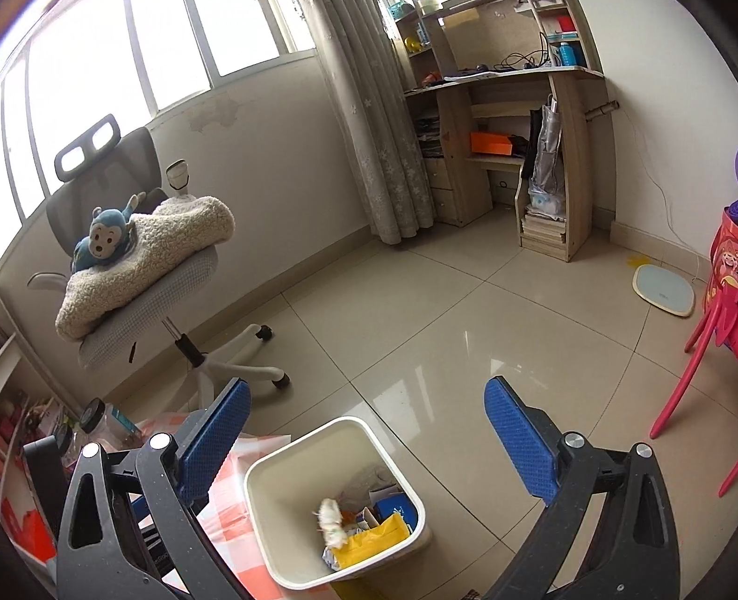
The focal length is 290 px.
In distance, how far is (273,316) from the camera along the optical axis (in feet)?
4.178

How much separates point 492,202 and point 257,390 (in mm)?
1486

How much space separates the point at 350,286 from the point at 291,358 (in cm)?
42.7

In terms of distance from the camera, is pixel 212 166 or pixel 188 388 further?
pixel 212 166

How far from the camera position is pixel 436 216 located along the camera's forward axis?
1.465m

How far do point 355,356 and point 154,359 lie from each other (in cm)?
110.9

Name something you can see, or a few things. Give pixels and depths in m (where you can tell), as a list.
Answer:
- white bin [262, 468]: 0.382 m
- red chair [701, 342]
- floor scale [664, 290]
- crumpled white tissue wad [331, 517]: 0.369 m

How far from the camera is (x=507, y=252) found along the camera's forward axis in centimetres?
109.9

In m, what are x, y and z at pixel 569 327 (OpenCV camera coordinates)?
(0.591, 0.081, 0.699)

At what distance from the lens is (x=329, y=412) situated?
2.484ft

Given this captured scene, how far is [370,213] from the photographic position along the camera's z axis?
4.536ft

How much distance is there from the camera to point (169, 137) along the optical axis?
2.916 ft

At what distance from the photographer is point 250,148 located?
1107 mm

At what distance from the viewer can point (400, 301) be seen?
106.6 centimetres

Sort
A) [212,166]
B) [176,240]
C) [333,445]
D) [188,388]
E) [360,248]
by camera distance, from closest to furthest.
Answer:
[333,445], [176,240], [188,388], [212,166], [360,248]

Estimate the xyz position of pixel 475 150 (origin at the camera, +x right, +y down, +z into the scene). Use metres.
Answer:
(0.528, -0.745, 1.229)

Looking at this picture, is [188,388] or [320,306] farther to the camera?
[320,306]

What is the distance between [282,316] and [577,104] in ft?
4.968
